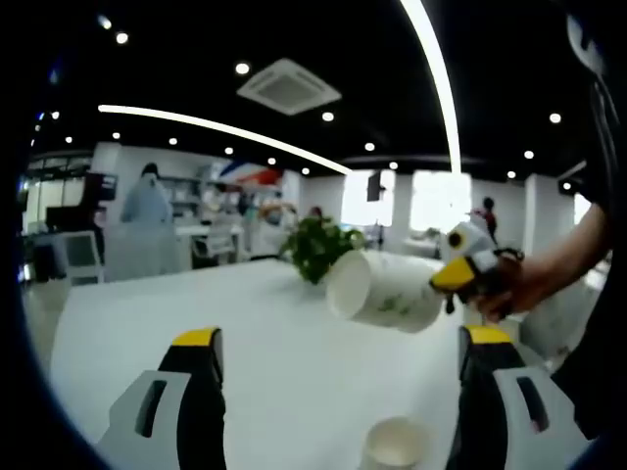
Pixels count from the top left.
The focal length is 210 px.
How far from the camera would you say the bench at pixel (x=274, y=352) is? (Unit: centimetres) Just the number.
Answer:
42.8
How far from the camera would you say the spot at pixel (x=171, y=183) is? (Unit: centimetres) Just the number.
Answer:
350.0
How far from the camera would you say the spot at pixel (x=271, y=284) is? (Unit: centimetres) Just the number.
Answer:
90.4
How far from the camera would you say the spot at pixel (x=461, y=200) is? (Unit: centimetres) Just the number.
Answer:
447.8
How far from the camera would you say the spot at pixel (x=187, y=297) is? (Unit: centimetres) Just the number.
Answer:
61.5
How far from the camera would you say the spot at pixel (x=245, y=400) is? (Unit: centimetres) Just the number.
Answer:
26.3
